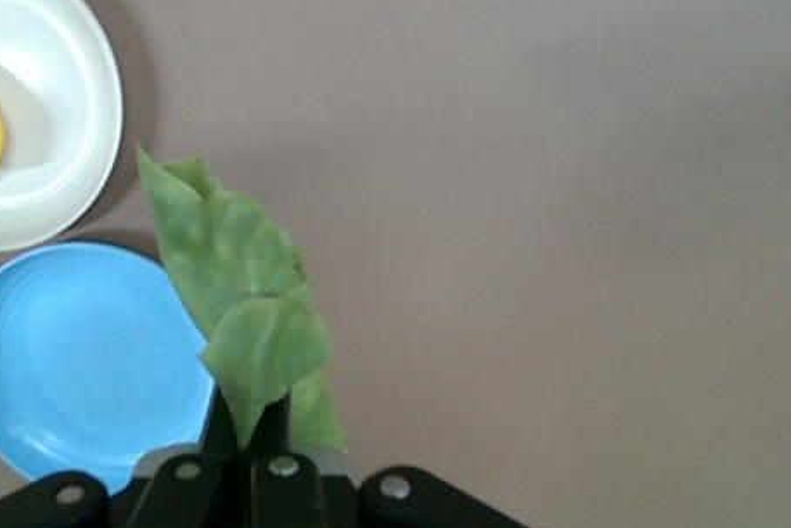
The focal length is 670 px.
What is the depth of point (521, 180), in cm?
40.8
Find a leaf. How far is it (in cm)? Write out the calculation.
Location: (232, 286)
Endpoints: (194, 321), (304, 275)
Size in the image = √((304 − 194)² + (321 − 275)²) = 119 px
Actual size ≈ 2.6 cm
Depth = focal length × actual size / size in the image = 670 × 2.6 / 119 = 14.6 cm
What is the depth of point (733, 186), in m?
0.394
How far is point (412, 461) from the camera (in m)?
0.455
